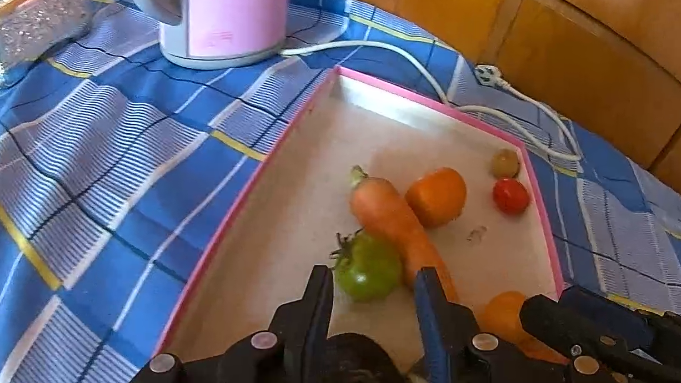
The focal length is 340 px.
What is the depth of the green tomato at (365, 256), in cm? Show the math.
Physical span ≈ 3.5 cm
Opposite edges: (359, 229), (375, 300)
Apparent span = √((375 - 359)² + (300 - 229)²) = 73 px
Depth = focal length × physical span / apparent span = 340 × 3.5 / 73 = 16.3 cm
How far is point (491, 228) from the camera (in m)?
0.239
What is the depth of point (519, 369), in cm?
6.5
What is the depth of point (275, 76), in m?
0.292
